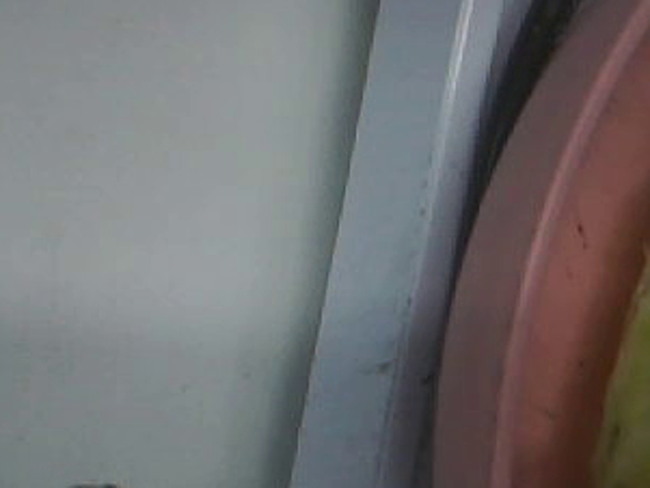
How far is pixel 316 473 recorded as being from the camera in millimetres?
198

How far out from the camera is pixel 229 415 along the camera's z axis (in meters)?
0.22

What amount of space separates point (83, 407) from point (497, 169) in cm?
9.2

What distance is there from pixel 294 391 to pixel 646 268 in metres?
0.08

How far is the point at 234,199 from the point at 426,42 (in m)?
0.05

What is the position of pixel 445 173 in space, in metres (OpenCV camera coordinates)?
(0.020, -0.012, 0.182)

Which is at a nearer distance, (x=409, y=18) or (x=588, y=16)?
(x=588, y=16)

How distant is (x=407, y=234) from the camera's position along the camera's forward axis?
0.608ft

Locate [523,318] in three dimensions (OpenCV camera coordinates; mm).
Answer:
(27, 10, 144)

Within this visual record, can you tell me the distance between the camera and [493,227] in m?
0.16

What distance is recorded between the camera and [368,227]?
0.645 ft

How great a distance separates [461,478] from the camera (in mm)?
155

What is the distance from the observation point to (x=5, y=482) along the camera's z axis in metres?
0.20

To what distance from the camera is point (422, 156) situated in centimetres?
18.5

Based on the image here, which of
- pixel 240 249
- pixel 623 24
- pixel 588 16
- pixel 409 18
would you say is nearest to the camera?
pixel 623 24

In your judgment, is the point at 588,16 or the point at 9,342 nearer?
the point at 588,16

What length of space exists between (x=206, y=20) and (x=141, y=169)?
0.03 m

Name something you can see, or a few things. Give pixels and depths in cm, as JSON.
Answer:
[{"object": "pink plate", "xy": [553, 348], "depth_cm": 18.0}]
